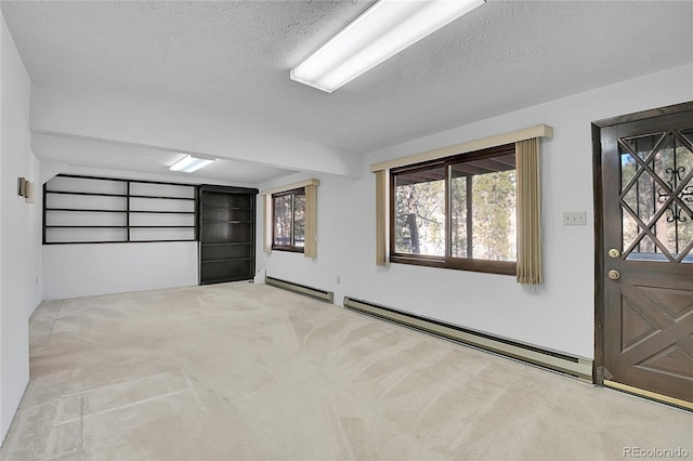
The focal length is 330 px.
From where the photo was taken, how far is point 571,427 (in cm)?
204

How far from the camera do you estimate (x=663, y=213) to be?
2406mm

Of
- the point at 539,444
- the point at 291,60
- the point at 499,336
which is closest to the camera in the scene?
the point at 539,444

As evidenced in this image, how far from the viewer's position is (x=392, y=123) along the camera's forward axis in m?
3.55

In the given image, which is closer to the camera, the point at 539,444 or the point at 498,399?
the point at 539,444

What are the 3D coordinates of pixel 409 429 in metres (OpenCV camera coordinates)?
(0.39, 1.22, 2.01)

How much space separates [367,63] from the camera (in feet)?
6.88

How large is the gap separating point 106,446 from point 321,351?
183cm

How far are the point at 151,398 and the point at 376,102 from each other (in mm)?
2948

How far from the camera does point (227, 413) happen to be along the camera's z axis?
7.13 feet

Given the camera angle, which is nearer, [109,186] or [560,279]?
[560,279]

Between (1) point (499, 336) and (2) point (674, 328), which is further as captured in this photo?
(1) point (499, 336)

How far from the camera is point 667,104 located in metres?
2.38

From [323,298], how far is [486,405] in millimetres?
3645

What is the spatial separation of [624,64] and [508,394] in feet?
8.18

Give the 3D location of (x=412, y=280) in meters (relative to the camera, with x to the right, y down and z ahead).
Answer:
(0.84, 0.64, 4.20)

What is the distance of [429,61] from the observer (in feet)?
7.34

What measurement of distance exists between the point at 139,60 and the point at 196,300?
4.30m

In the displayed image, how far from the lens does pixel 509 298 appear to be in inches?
127

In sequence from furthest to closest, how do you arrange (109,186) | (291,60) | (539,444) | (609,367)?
(109,186) → (609,367) → (291,60) → (539,444)

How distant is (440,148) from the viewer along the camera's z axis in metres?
3.79

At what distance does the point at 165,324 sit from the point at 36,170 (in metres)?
3.25

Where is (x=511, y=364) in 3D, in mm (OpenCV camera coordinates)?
(1521, 1232, 3031)
